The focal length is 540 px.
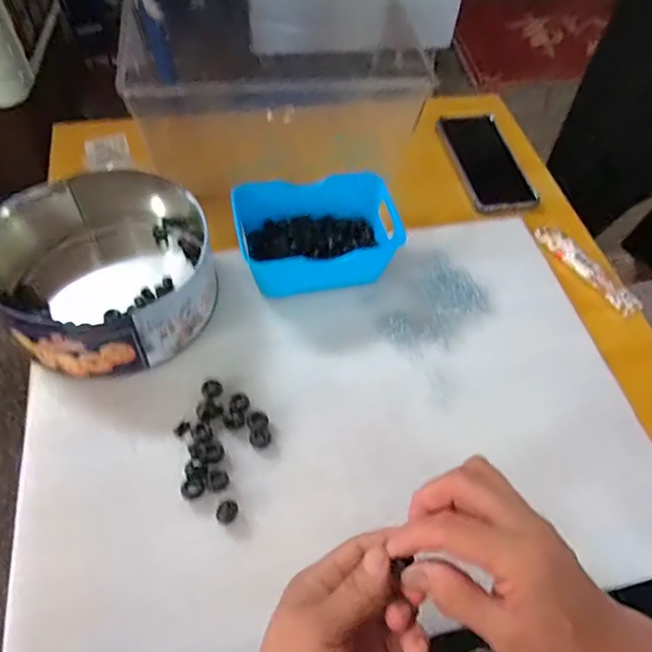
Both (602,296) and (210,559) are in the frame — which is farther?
(602,296)

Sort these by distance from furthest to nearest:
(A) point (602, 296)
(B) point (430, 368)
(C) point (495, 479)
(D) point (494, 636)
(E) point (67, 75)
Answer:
(E) point (67, 75) → (A) point (602, 296) → (B) point (430, 368) → (C) point (495, 479) → (D) point (494, 636)

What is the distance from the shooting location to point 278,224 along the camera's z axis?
0.550m

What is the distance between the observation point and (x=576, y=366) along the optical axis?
1.643 feet

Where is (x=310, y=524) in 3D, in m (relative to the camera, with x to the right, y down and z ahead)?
(-0.012, 0.152, 0.410)

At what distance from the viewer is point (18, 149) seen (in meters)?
1.117

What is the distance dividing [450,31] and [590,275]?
1.318 m

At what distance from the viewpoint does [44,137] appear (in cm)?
111.4

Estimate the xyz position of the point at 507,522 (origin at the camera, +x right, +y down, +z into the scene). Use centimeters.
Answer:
(9.5, 10.3, 28.1)

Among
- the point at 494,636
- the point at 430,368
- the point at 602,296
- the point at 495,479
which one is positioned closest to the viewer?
the point at 494,636

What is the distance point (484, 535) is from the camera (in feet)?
0.898

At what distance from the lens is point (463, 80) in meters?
1.821

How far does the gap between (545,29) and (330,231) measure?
1.412 metres

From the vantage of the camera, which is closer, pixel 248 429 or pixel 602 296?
pixel 248 429

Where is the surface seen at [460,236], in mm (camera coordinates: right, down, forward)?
(140, -93, 557)

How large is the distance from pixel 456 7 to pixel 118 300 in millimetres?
1476

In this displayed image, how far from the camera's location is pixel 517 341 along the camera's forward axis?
1.704 feet

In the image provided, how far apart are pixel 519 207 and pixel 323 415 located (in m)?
0.349

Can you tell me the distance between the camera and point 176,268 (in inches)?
21.59

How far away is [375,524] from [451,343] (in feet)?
0.618

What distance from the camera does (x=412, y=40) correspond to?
1560 mm

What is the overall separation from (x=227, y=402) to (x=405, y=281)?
0.210 metres

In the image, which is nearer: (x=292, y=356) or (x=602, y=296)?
(x=292, y=356)
